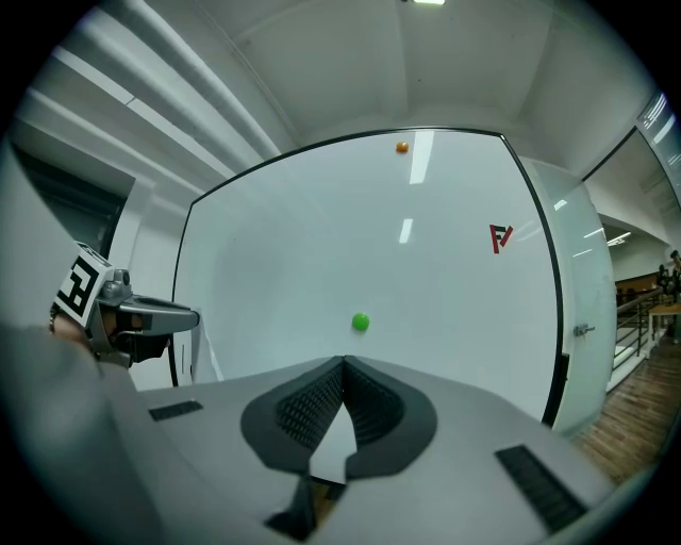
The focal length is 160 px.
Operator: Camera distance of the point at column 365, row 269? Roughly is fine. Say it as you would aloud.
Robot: two hundred eighty-six millimetres
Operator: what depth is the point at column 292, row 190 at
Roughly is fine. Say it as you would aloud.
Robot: three hundred seventy-four millimetres
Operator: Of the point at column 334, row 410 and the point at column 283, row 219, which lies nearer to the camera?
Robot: the point at column 334, row 410
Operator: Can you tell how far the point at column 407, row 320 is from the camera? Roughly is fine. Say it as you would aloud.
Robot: two hundred fifty-two millimetres
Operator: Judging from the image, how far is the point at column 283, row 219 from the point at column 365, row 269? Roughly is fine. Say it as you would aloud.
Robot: two hundred thirty-one millimetres
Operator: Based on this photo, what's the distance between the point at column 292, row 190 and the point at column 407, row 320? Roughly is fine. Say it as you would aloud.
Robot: three hundred ninety-five millimetres
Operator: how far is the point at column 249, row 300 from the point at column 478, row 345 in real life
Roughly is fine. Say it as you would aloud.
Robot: four hundred seventy-one millimetres
